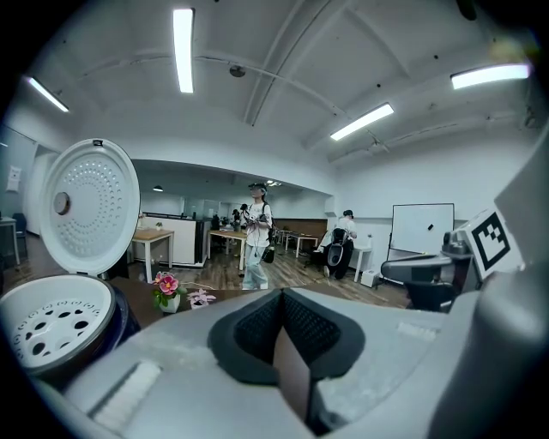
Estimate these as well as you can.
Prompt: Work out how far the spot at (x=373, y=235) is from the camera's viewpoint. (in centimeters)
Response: 260.8 centimeters

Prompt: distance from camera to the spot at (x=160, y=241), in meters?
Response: 1.932 meters

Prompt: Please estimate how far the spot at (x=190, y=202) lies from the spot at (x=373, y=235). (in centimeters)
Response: 643.0 centimeters

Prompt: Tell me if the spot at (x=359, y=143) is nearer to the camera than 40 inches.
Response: no

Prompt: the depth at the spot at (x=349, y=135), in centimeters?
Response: 237.1 centimeters

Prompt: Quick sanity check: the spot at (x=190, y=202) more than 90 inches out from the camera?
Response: yes

